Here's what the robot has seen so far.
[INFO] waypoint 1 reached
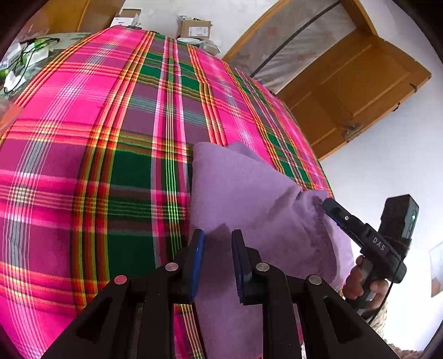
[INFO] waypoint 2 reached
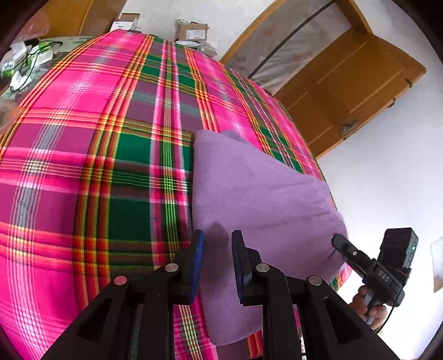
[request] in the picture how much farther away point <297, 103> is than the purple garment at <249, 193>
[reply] Approx. 48.0 in
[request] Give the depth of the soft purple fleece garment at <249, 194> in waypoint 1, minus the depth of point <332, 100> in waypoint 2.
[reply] -35.0 in
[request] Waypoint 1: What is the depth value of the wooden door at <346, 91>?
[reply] Approx. 37.1 in
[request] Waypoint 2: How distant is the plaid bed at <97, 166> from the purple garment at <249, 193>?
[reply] Approx. 6.2 in
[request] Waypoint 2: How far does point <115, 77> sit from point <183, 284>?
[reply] Approx. 11.5 in
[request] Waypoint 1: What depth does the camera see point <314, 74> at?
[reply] Approx. 49.0 in
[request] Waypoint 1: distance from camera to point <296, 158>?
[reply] Approx. 15.1 in
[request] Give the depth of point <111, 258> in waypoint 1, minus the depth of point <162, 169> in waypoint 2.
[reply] -2.8 in
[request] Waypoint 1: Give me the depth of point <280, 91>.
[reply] Approx. 65.0 in
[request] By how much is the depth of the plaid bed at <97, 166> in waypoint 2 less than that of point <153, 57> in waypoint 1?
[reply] 4.8 in
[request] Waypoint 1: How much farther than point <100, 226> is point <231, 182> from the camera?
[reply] Approx. 2.2 in
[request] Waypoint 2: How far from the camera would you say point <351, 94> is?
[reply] Approx. 35.3 in
